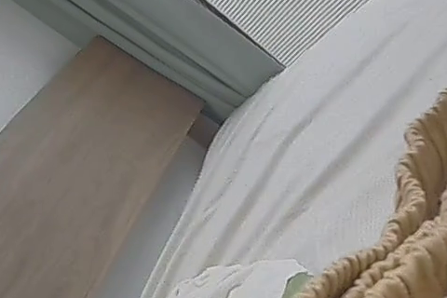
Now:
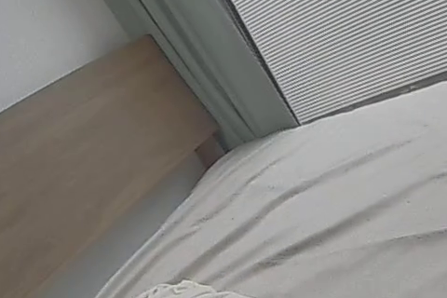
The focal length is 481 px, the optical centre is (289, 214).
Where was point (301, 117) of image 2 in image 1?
[284, 59]
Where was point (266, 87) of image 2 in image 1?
[239, 41]
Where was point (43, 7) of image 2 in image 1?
out of view
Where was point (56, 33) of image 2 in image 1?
[2, 68]
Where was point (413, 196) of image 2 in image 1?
[433, 72]
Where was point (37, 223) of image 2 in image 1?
[45, 266]
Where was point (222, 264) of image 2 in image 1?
[246, 234]
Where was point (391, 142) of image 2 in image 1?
[387, 35]
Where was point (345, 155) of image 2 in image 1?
[342, 69]
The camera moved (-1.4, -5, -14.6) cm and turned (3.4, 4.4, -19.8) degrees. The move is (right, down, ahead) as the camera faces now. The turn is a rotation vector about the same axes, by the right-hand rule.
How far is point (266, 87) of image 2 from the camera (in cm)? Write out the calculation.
Match in image 1: (239, 41)
Lens distortion: too large to triangulate
Estimated depth ≈ 144.9 cm
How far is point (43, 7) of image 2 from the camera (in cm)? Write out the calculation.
Match in image 1: out of view, so can't triangulate
Estimated depth ≈ 125.2 cm
